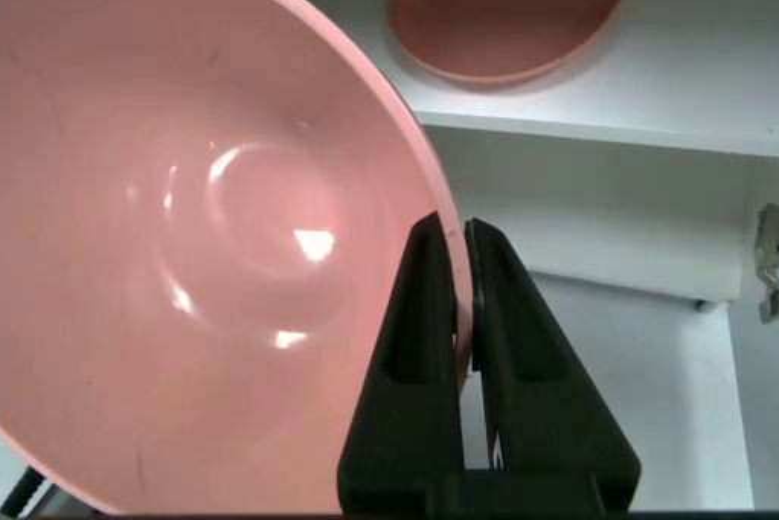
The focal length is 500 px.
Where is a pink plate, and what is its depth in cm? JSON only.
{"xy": [491, 25], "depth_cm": 35.8}
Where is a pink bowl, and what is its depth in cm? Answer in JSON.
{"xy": [189, 176], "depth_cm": 16.2}
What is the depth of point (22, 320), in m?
0.140
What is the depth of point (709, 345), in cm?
63.3
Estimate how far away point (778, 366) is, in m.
0.438
